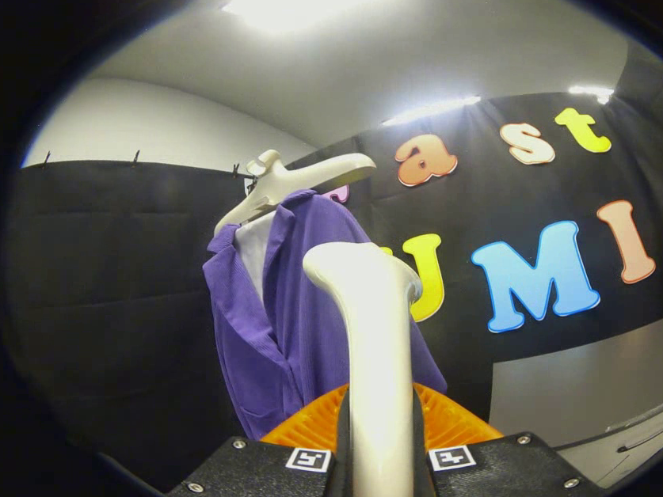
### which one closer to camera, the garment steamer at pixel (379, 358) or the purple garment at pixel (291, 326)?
the garment steamer

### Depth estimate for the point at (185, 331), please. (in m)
approximately 0.814 meters

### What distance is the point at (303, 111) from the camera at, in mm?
approximately 2307 millimeters

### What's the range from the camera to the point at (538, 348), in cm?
approximately 50.5 centimeters

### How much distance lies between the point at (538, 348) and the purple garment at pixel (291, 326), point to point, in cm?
approximately 67.9 centimeters

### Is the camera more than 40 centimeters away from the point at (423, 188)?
yes

